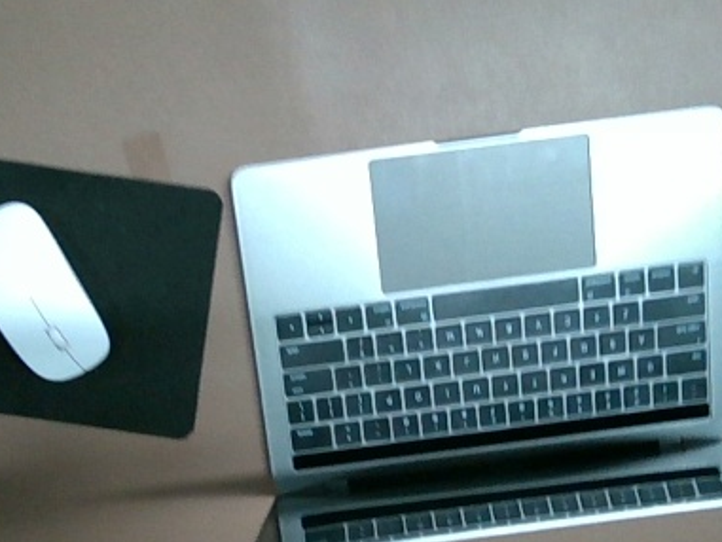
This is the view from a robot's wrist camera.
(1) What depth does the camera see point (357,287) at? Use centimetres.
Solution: Approx. 46.3 centimetres
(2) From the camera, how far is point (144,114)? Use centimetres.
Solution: Approx. 44.5 centimetres
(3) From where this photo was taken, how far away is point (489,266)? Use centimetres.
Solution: Approx. 47.1 centimetres
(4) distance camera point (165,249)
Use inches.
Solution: Approx. 17.8 inches
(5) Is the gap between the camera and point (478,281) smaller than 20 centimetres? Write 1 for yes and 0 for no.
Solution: 0
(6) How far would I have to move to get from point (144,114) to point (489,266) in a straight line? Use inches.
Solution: Approx. 9.1 inches
